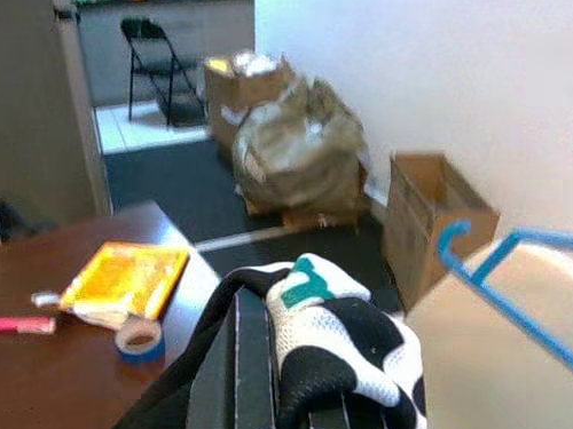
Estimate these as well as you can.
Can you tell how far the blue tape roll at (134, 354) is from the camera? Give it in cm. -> 46.2 cm
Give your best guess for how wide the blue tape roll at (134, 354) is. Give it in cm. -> 4.6 cm
